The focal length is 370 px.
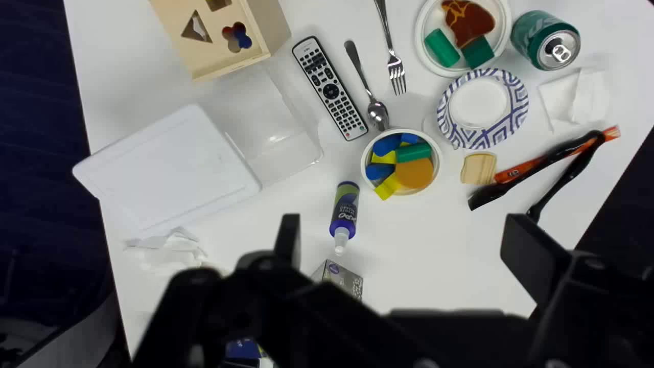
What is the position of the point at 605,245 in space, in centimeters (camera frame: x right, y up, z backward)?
(129.2, -28.1, -175.8)

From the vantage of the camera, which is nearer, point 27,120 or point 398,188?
point 398,188

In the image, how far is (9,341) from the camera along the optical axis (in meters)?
1.830

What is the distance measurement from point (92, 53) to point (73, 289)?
2.043 meters

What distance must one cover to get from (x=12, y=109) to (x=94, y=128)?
119.9cm

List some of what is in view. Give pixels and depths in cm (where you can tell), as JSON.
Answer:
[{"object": "wooden box", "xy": [214, 56], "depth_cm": 55.1}, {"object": "clear bin", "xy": [271, 133]}, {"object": "spoon", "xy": [377, 109], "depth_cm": 70.6}, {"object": "plate", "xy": [420, 36], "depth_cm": 62.4}, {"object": "remote", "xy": [330, 88], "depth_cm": 68.4}, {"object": "fork", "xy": [395, 63], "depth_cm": 66.2}]

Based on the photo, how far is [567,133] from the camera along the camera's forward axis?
2.298 feet

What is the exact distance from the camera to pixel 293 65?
0.685 metres

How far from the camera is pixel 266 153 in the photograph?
2.583ft

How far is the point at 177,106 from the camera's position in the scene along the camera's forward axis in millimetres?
753

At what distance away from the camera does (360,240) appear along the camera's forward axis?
2.963 feet

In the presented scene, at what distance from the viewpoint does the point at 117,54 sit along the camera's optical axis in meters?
0.709

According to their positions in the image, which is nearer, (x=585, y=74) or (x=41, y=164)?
(x=585, y=74)

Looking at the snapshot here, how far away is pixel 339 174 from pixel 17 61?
151.9 centimetres

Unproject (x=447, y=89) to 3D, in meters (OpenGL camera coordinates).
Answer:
(0.210, 0.171, -0.668)

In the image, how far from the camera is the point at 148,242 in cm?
94.8

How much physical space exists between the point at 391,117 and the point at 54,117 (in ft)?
5.218

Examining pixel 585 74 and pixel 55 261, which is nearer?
pixel 585 74
